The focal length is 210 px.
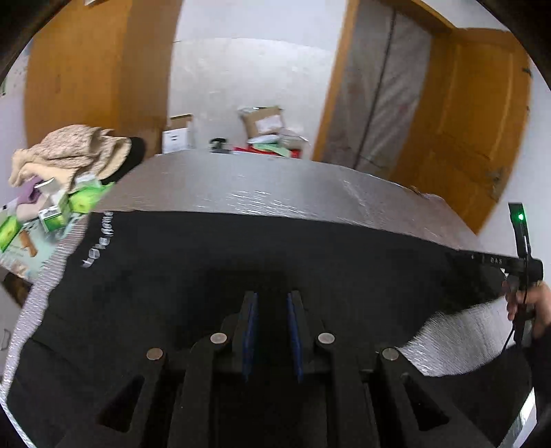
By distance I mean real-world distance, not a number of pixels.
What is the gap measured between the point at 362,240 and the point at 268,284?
0.155 metres

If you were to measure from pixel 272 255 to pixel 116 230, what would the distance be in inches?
7.11

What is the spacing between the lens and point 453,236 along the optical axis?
37.1 cm

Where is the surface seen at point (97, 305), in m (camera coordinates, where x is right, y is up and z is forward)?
(-0.143, -0.052, 0.121)

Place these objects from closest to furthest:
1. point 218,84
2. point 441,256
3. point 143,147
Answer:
point 441,256, point 143,147, point 218,84

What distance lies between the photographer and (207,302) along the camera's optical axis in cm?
16.0

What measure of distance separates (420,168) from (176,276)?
1651mm

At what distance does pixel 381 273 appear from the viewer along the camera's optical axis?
22.5 centimetres

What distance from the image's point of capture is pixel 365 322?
173mm

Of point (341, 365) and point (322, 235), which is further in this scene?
point (322, 235)

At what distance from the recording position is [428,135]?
3.523 feet

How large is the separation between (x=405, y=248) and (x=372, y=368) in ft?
0.883

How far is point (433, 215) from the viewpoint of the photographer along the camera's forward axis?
43.2 centimetres

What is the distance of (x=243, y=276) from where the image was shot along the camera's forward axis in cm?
18.8

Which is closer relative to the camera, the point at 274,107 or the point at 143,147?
the point at 143,147

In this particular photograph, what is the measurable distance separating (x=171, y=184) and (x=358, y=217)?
323 millimetres

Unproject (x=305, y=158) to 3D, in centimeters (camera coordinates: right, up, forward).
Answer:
(20.7, 52.9, 127.4)

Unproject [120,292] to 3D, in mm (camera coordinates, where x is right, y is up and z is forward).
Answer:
(-128, -43, 140)

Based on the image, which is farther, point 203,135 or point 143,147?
point 203,135

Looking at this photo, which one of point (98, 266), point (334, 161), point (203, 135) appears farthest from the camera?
point (334, 161)

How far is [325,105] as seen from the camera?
3.423ft

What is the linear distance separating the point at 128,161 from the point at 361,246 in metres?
0.687

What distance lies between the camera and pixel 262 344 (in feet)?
0.472
